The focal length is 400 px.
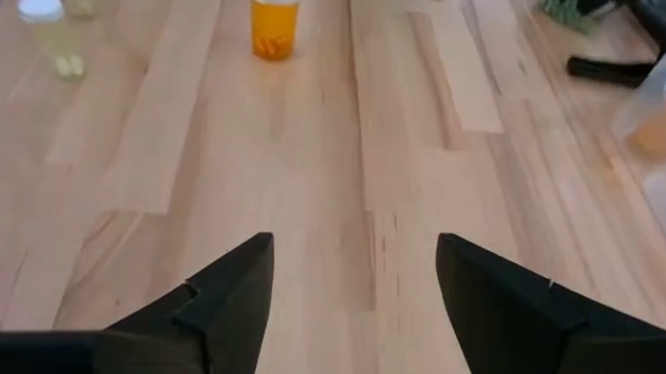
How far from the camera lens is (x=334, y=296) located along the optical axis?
25.1 centimetres

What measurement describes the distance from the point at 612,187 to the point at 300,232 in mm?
275

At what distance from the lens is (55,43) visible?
0.952 ft

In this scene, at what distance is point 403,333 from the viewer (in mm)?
244

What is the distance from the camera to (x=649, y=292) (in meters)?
0.289

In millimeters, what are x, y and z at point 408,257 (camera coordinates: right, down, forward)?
(52, 49, 274)

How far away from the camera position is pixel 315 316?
9.52 inches

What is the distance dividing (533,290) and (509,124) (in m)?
0.328

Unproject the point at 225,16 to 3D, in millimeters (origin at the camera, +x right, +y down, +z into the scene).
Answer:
(-108, -172, 391)

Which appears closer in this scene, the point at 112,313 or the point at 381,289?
the point at 112,313

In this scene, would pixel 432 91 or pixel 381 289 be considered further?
pixel 432 91

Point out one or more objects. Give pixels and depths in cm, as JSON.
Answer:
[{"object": "orange bottle", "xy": [275, 14], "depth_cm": 32.4}]

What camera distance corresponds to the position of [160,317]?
2.39 inches

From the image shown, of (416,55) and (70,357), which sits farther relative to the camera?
(416,55)

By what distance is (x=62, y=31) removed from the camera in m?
0.287

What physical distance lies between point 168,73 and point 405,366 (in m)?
0.292

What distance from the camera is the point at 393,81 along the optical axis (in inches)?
14.74

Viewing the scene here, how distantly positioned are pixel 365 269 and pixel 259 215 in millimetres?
82
